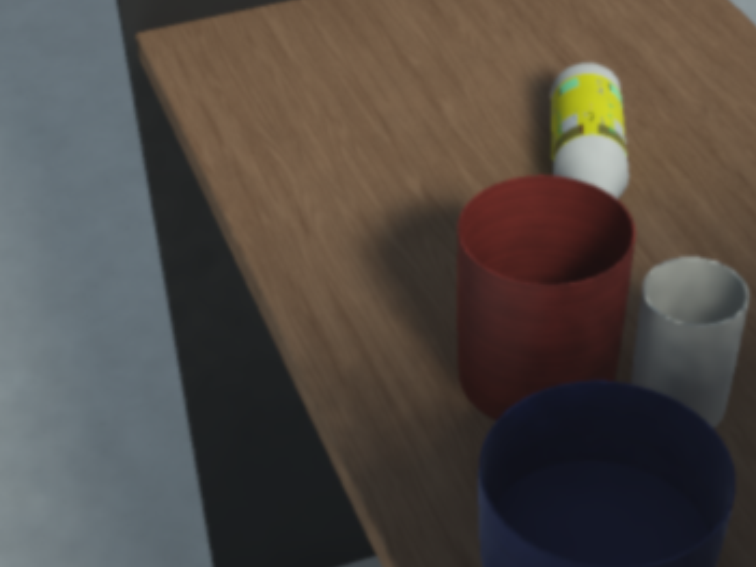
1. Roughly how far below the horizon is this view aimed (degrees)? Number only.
40
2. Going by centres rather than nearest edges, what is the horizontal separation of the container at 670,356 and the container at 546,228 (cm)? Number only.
10.1
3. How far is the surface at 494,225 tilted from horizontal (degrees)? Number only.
90
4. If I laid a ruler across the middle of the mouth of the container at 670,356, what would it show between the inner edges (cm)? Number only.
6.5
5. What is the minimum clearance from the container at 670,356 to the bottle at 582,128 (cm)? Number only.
13.8
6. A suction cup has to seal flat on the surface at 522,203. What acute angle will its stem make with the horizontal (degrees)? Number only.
0
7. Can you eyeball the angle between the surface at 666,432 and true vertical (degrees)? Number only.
2
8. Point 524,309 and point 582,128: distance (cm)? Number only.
28.8
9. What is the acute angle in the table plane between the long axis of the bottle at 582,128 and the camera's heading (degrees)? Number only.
5
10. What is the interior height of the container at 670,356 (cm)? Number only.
10.0
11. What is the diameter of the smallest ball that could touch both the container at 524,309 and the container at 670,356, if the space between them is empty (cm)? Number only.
0.9
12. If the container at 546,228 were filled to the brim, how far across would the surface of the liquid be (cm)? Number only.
11.3
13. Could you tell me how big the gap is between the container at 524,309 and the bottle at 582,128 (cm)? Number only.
8.8
